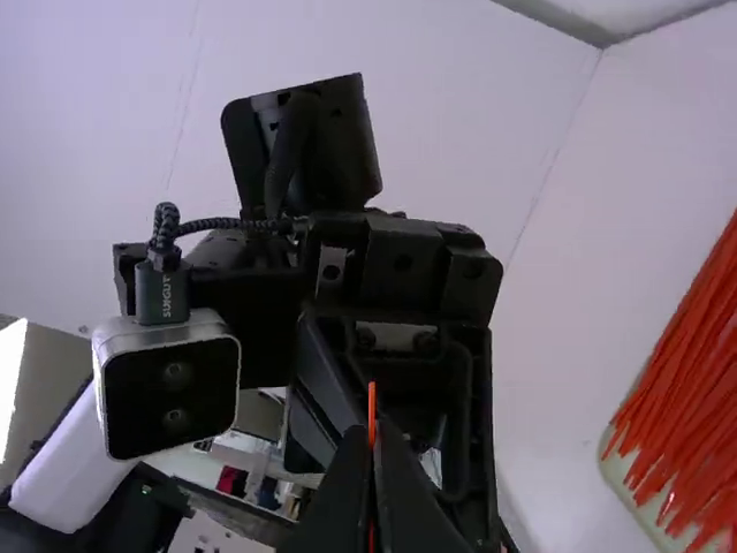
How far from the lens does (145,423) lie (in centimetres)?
14.2

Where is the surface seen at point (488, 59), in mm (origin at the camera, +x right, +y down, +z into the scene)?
(191, -358, 722)

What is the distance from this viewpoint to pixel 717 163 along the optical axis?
0.437 metres

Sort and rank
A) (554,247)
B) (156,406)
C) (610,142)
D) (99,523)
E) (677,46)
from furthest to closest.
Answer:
(554,247) > (610,142) > (677,46) > (99,523) > (156,406)

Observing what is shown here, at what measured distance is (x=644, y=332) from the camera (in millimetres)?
456

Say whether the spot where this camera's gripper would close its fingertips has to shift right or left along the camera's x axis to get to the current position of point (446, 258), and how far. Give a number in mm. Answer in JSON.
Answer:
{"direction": "right", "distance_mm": 25}

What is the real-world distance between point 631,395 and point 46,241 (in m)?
0.881

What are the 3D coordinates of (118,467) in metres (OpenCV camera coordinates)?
(-0.172, 0.126, 0.305)

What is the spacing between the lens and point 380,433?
0.085 metres

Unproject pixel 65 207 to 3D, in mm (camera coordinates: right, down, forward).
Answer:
(-505, -122, 741)

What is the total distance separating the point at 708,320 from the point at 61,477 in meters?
0.513

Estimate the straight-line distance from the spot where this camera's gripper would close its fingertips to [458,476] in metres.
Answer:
0.033

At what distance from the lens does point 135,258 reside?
0.154m

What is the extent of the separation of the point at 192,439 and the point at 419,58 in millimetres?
707

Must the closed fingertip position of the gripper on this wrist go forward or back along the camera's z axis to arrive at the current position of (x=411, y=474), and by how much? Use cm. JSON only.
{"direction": "back", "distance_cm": 2.6}

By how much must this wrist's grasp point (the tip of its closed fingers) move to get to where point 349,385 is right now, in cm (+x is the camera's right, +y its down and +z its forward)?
(-0.6, -0.6, 3.3)

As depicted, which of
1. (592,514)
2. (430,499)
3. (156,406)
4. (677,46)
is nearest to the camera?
(430,499)

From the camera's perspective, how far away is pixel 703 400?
366mm

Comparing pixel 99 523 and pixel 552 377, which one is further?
pixel 552 377

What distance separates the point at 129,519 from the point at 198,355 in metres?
0.292

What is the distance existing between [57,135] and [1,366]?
49.65 inches

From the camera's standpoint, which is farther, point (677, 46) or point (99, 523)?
point (677, 46)

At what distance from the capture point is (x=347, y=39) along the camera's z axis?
0.698 m

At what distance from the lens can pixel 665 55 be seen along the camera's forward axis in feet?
1.877

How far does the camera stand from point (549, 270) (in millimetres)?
673

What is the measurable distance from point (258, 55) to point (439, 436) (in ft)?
2.306

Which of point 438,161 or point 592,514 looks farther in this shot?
point 438,161
